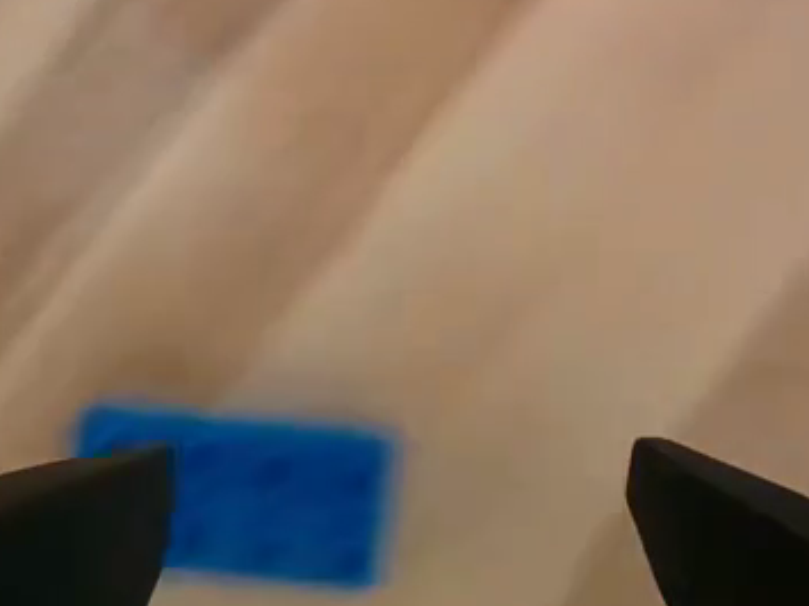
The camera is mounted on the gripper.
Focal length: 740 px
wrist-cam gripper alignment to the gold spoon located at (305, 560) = Not in frame
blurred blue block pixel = (240, 495)
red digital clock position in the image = No red digital clock visible
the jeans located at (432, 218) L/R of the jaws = No jeans in view
